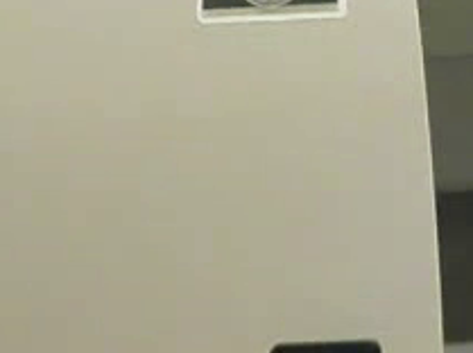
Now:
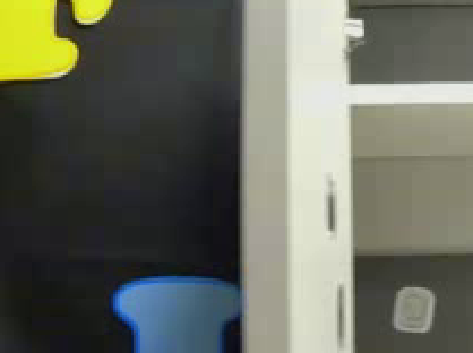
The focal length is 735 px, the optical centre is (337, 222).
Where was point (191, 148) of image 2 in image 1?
out of view
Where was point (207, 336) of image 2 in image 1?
hidden
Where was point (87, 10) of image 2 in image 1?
out of view
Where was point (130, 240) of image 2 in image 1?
out of view
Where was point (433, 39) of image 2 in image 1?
out of view
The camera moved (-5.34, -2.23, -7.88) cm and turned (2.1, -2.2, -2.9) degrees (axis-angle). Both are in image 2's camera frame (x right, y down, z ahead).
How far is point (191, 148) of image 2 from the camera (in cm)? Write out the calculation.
Same point in image 1: out of view, so can't triangulate
Estimated depth: about 87.8 cm
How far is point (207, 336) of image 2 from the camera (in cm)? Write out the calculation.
Same point in image 1: hidden, so can't triangulate
Estimated depth: about 85.4 cm
